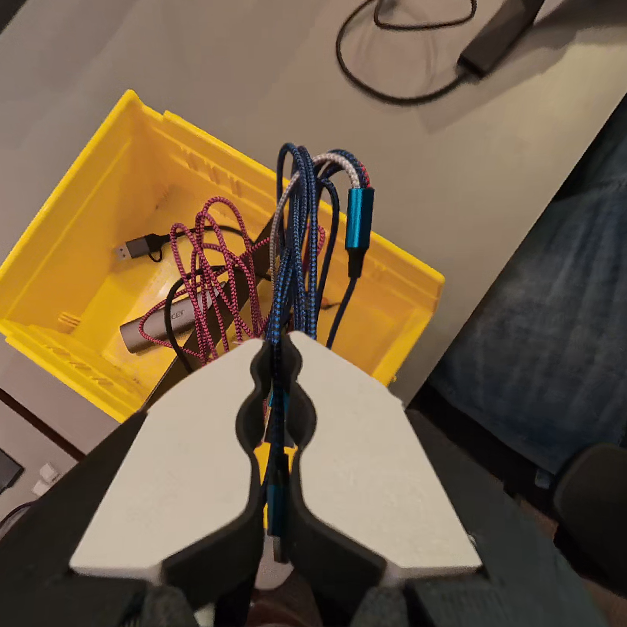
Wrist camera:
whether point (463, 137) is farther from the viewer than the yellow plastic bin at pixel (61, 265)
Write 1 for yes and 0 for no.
1
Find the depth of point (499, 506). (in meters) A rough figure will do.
approximately 0.07 m
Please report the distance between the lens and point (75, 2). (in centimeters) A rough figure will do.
approximately 48 cm
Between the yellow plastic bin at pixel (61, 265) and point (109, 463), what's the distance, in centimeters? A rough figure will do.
approximately 33 cm
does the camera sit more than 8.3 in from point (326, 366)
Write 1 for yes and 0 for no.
0
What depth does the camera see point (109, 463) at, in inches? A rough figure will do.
approximately 3 in
